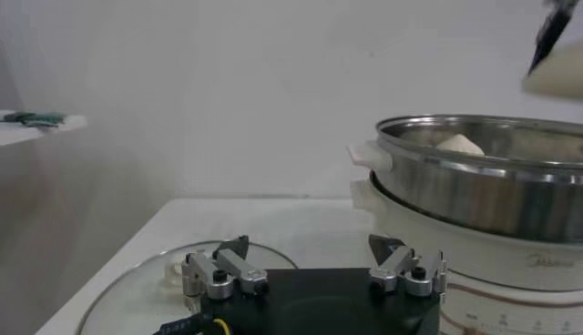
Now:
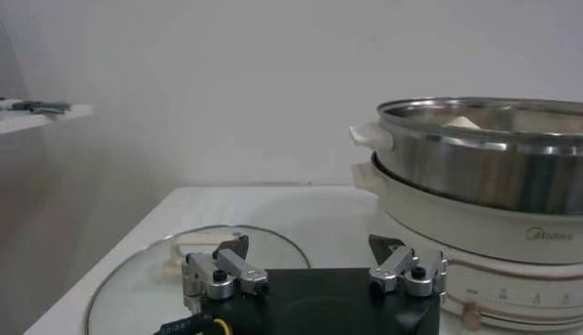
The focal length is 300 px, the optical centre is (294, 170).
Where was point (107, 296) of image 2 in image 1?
[98, 316]
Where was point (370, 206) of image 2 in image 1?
[368, 223]
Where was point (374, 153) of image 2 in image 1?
[373, 172]
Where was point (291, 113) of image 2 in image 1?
[289, 126]
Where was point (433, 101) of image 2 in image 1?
[431, 118]
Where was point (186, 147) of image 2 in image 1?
[182, 158]
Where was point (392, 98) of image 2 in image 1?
[391, 115]
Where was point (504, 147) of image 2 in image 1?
[503, 173]
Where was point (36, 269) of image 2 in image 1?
[27, 281]
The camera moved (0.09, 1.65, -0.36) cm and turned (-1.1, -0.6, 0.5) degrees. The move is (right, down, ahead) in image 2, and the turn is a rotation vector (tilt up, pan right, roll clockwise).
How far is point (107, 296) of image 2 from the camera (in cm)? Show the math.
Match in image 1: (98, 316)
Lens distortion: small
With the camera's turn undone = (98, 316) rotated by (1.1, 0.6, -0.5) degrees = (105, 310)
Shift in y = 310 − 296 = 14 px
Pixels from centre = 310 − 170 = 140 px
Depth = (focal length × move down − pixels from centre × move ahead) / shift = (300 × 1.65 − 140 × (-0.36)) / 14 = (495 − (-50.4)) / 14 = 545.4 / 14 = 39.0 cm
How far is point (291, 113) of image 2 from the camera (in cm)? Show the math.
Match in image 1: (289, 126)
Lens distortion: small
With the camera's turn undone = (289, 126) rotated by (1.1, 0.6, -0.5) degrees = (292, 120)
Shift in y = 120 − 113 = 7 px, too small to triangulate
Depth ≈ 67.5 cm
